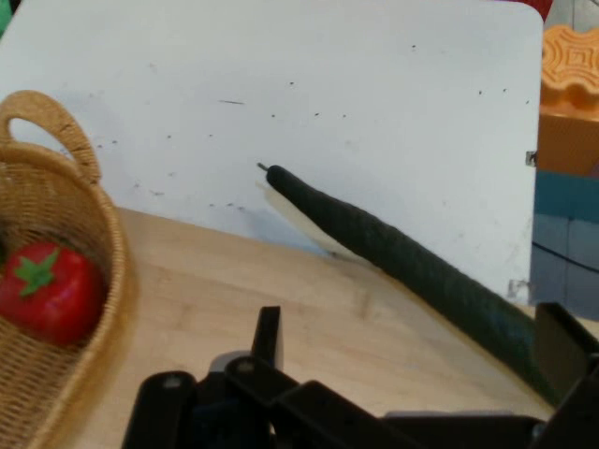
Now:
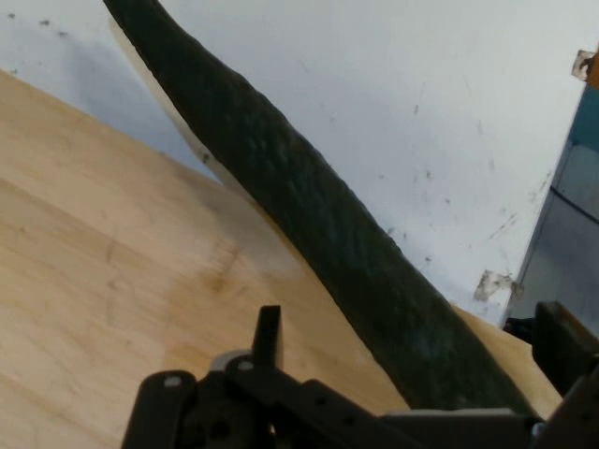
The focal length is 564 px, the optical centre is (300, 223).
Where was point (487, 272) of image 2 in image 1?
[511, 280]
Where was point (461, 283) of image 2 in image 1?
[498, 290]
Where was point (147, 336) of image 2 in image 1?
[332, 350]
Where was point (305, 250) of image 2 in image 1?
[407, 281]
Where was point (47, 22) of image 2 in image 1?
[231, 204]
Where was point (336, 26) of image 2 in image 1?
[387, 170]
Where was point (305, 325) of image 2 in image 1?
[417, 325]
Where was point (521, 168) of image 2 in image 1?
[513, 221]
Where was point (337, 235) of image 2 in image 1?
[422, 267]
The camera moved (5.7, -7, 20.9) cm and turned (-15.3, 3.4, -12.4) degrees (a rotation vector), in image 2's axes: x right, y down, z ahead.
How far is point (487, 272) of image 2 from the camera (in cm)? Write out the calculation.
Same point in image 1: (511, 280)
Lens distortion: small
With the camera's turn undone = (511, 280) rotated by (15.3, -3.4, 12.4) degrees = (473, 170)
Parallax in y = 170 - 272 = -102 px
Pixels from centre = 170 - 223 = -53 px
Depth = (focal length * move down - pixels from centre * move ahead) / parallax = (564 * (-7) - (-53) * 20.9) / (-102) = (-3948 - (-1107.7)) / (-102) = -2840.3 / (-102) = 27.8 cm
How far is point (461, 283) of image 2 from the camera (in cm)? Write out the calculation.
Same point in image 1: (498, 290)
Lens distortion: small
With the camera's turn undone = (498, 290) rotated by (15.3, -3.4, 12.4) degrees = (458, 176)
Parallax in y = 176 - 283 = -107 px
Pixels from centre = 176 - 223 = -47 px
Depth = (focal length * move down - pixels from centre * move ahead) / parallax = (564 * (-7) - (-47) * 20.9) / (-107) = (-3948 - (-982.3)) / (-107) = -2965.7 / (-107) = 27.7 cm
